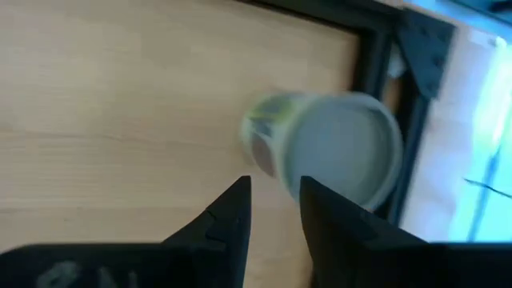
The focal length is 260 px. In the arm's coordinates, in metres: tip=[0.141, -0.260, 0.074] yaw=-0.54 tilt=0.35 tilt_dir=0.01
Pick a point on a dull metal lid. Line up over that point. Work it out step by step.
Dull metal lid: at (343, 152)
Spot straight below the gripper: (264, 170)
Error right in the image ≈ 0.034 m
Error up in the image ≈ 0.011 m
Image right, in the arm's axes = (cos(yaw), sin(yaw)) = (cos(-0.54), sin(-0.54)) = (0.858, -0.514)
Image up, in the arm's axes = (-sin(yaw), cos(yaw)) = (0.514, 0.858)
Move = error right × image right + error up × image up = 0.034 × (0.858, -0.514) + 0.011 × (0.514, 0.858) = (0.035, -0.008) m
Target = tip + move = (0.141, -0.260) + (0.035, -0.008) = (0.176, -0.268) m
Distance to move = √(0.035² + (-0.008)²) = 0.036 m
Lined up to begin with (within 0.02 m)? 0.036 ≥ 0.02, so no
